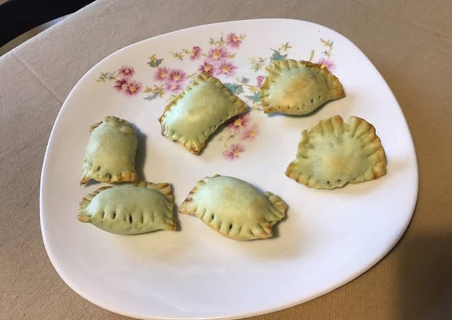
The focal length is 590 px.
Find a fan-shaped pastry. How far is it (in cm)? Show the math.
Pixel: (234, 208)
Opposite edges: (187, 197), (281, 218)
Size in pixels = √((281 - 187)² + (218 - 197)²) = 96 px
True size ≈ 6.5 cm
Depth = focal length · true size / size in pixels = 590 · 6.5 / 96 = 39.9 cm
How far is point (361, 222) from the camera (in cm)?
39.3
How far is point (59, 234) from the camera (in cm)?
40.3
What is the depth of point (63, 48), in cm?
53.0
